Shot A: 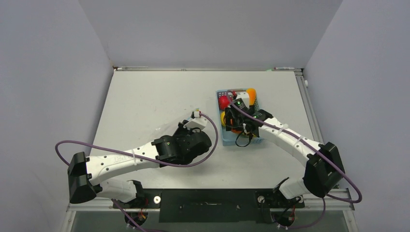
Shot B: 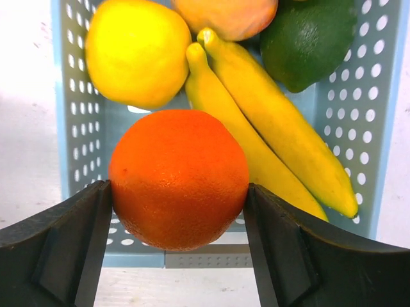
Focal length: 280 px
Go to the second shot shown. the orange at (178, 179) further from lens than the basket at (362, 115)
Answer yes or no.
no
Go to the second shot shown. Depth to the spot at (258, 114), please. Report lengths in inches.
That's 8.7 inches.
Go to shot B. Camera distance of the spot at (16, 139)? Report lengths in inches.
Around 9.4 inches.
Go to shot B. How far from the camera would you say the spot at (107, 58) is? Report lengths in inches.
It's about 6.7 inches away.
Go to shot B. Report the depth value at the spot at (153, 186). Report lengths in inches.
About 4.5 inches.
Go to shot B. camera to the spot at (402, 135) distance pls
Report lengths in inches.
Its depth is about 11.0 inches.
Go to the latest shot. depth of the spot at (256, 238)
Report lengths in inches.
Maybe 4.8 inches.
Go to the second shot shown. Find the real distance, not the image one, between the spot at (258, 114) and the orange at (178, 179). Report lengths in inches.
approx 5.0 inches
